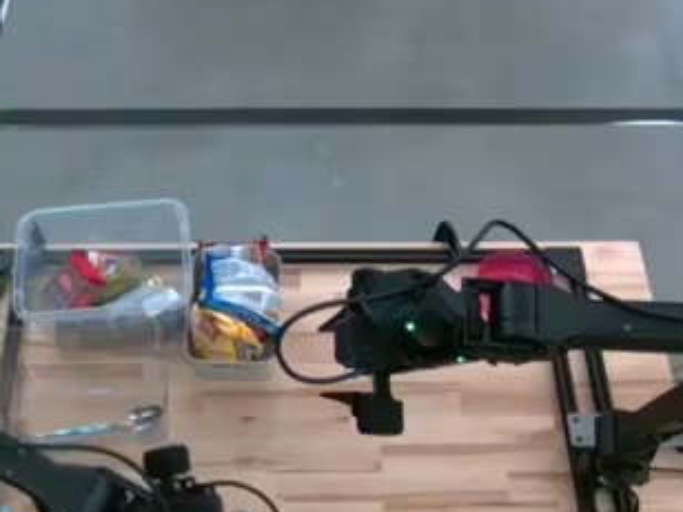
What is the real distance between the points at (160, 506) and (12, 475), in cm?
19.6
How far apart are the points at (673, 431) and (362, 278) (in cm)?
41.0
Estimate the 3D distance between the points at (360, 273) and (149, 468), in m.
0.360
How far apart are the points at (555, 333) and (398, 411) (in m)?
0.198
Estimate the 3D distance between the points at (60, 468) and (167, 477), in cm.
19.8
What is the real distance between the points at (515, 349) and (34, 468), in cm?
48.0
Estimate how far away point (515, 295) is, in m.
0.669
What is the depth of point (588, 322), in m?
0.656
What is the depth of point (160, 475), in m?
0.885
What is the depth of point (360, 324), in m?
0.732
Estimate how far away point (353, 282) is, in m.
0.801
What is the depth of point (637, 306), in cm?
65.6
